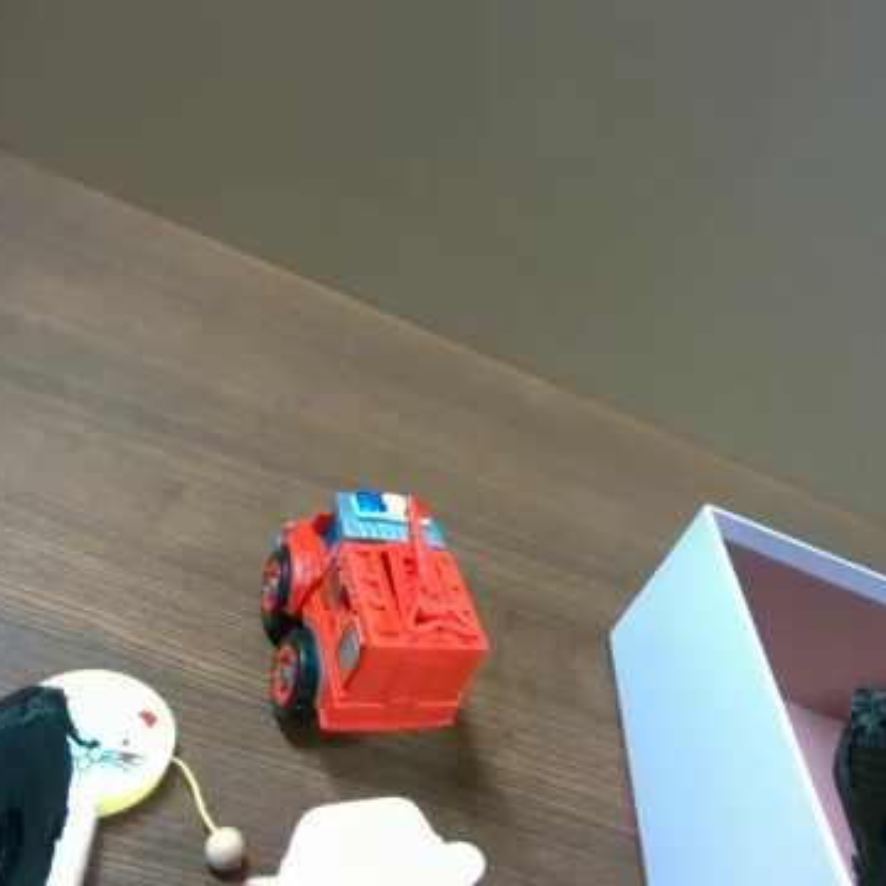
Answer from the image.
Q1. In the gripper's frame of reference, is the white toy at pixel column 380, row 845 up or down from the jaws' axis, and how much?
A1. 4.9 inches down.

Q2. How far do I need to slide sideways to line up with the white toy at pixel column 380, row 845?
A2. 0.9 inches to the left.

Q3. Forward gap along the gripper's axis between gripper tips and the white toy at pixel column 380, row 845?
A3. Roughly 3.1 inches.

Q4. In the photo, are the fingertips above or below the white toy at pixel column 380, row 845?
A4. Above.

